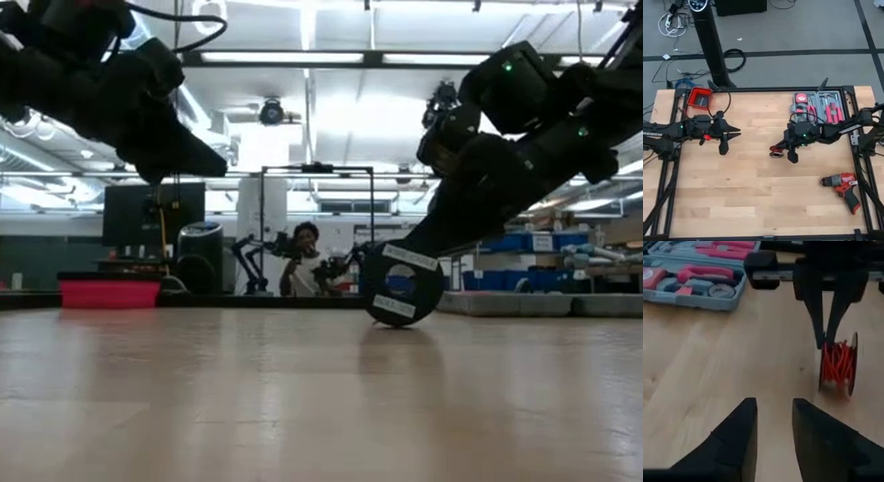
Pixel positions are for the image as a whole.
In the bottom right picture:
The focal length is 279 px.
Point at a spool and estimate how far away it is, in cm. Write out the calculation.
Location: (839, 365)
Edges: (821, 361), (856, 364)
Span in the image = √((856 - 821)² + (364 - 361)²) = 35 px
Actual span ≈ 3.6 cm
Distance from the camera = focal length · actual span / span in the image = 279 · 3.6 / 35 = 28.7 cm
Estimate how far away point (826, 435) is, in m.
0.073
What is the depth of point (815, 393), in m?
0.312
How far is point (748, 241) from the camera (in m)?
0.580
